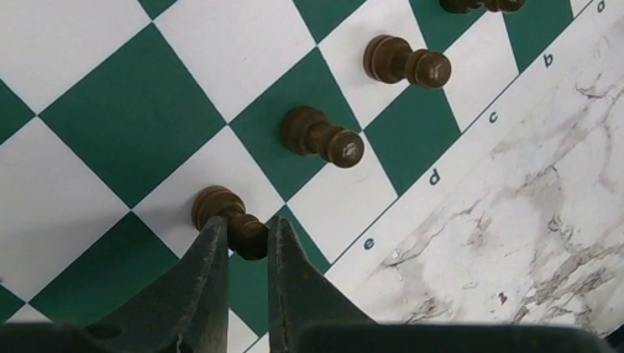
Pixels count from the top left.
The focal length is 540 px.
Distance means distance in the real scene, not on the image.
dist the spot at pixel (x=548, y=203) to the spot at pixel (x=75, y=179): 229 mm
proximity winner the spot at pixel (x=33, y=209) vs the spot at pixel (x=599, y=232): the spot at pixel (x=33, y=209)
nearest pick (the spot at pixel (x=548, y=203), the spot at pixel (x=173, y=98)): the spot at pixel (x=173, y=98)
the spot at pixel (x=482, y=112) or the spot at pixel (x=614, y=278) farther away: the spot at pixel (x=614, y=278)
